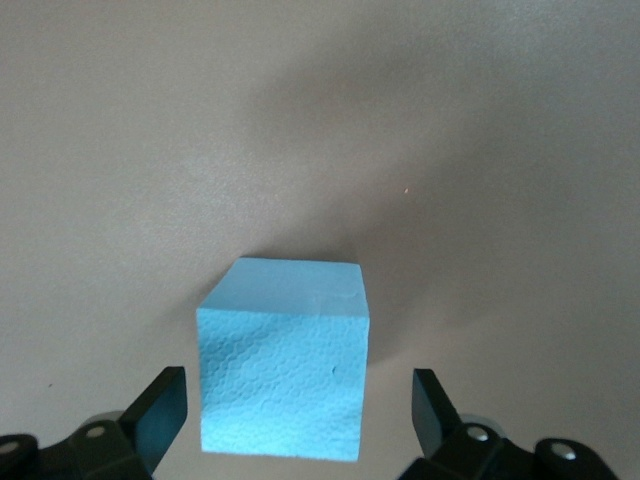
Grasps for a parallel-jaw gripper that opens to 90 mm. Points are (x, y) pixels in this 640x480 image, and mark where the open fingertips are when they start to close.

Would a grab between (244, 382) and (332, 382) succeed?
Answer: No

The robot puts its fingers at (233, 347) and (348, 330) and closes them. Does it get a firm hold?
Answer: No

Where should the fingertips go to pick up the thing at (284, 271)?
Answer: [[195, 340], [385, 347]]

